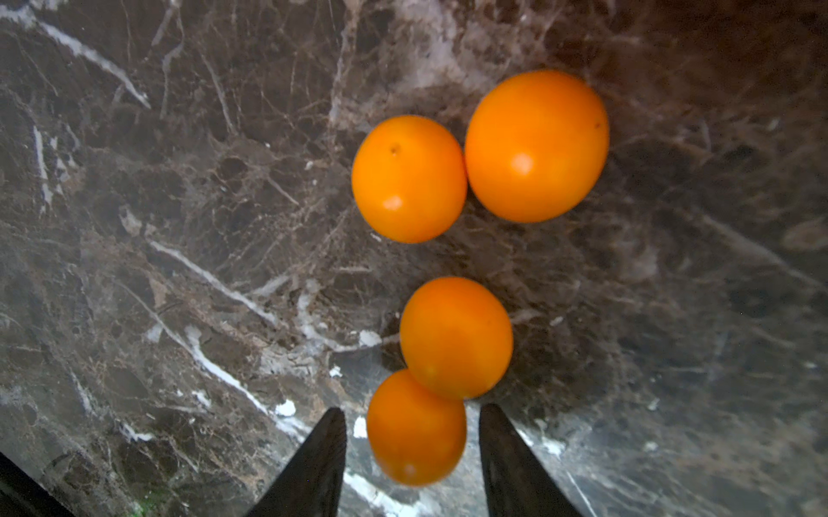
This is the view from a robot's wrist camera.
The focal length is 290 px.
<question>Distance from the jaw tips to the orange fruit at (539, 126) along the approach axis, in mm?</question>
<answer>about 5 mm</answer>
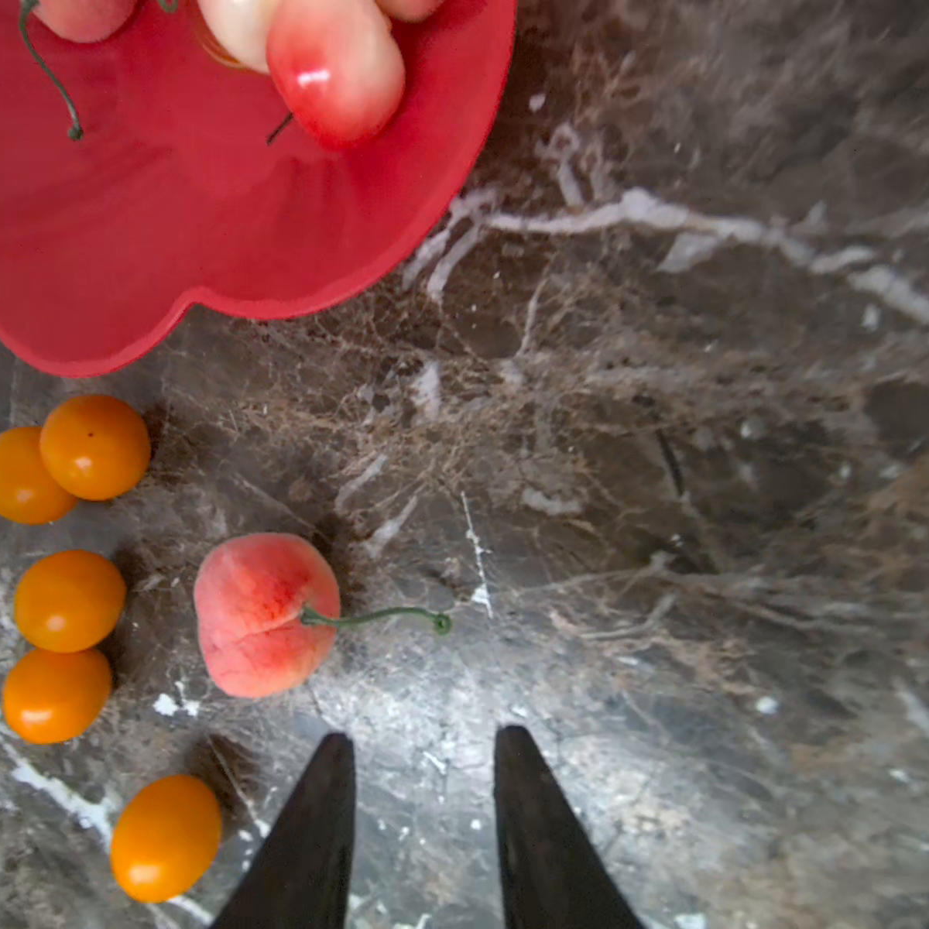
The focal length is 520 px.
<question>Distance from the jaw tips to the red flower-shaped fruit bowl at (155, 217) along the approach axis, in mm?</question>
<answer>about 120 mm</answer>
